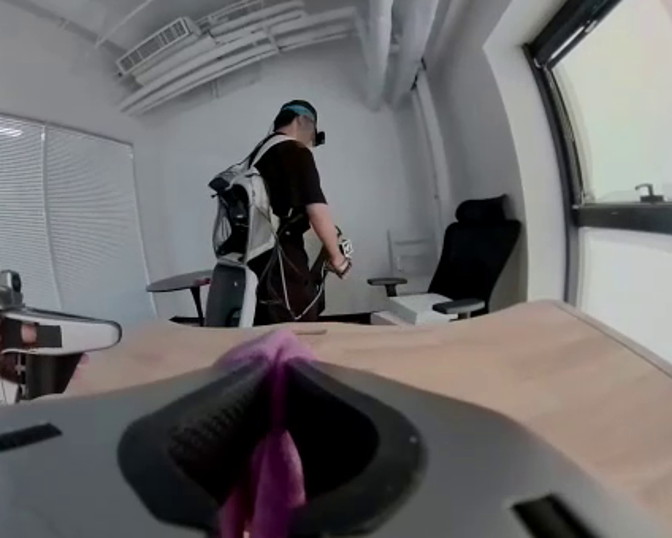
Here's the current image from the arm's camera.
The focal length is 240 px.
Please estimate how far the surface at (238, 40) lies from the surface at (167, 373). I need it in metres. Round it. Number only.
2.5

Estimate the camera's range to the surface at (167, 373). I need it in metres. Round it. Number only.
0.4

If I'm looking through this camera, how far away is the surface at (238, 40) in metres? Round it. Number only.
1.4

